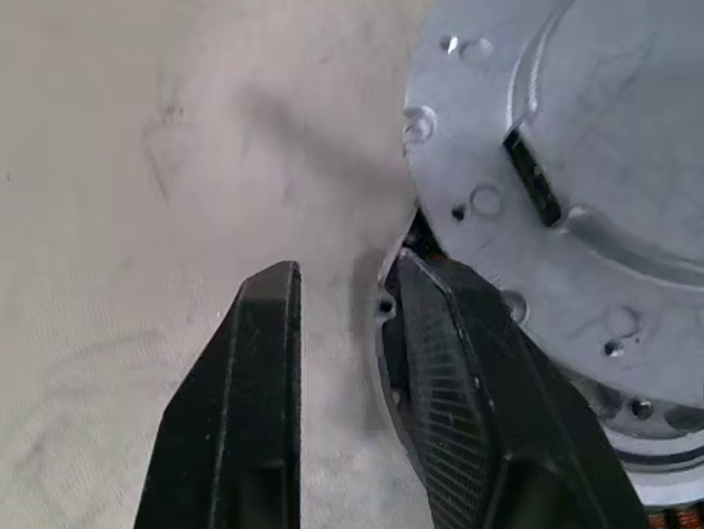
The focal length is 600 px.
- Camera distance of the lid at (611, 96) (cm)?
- About 9.6 centimeters.
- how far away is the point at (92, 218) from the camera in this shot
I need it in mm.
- Approximately 132 millimeters.
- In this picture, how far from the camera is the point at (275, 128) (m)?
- 0.139 meters or so.
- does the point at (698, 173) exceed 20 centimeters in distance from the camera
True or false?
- False.
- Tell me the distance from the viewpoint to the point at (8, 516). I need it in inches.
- 4.8 inches from the camera.
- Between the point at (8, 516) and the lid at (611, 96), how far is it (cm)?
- It's about 14.1 centimeters.
